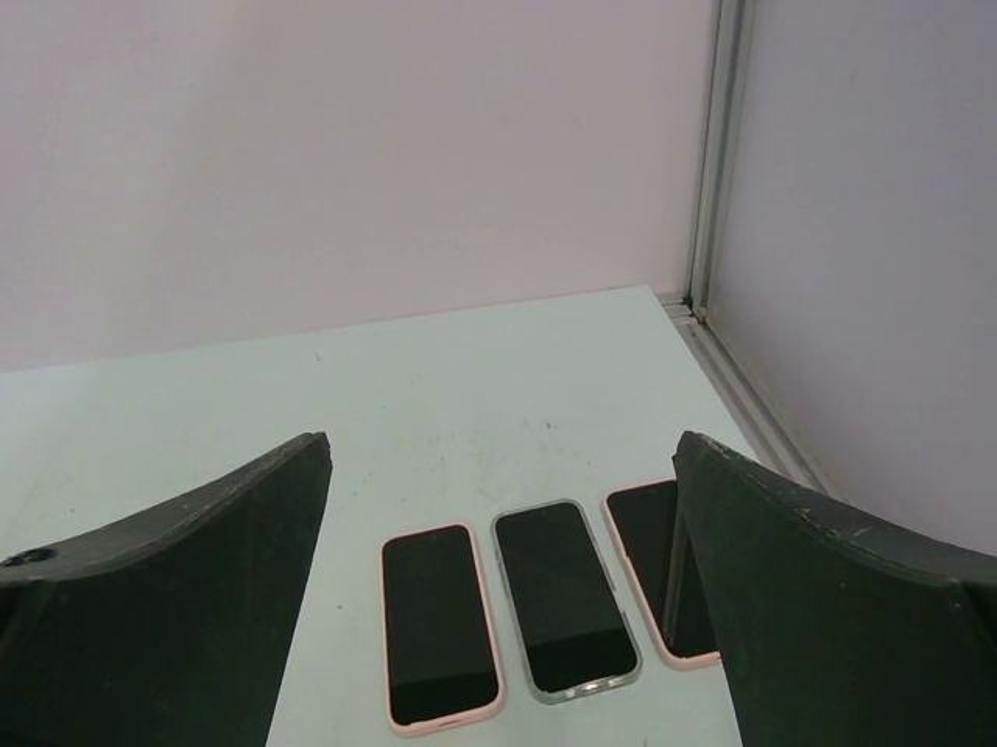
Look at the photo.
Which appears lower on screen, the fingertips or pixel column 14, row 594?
Pixel column 14, row 594.
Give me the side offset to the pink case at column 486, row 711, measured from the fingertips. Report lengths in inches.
Left by 0.4in.
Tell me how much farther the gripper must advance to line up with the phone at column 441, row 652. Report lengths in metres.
0.032m.
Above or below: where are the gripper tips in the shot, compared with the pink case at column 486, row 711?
Above.
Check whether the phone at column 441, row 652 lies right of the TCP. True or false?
False.
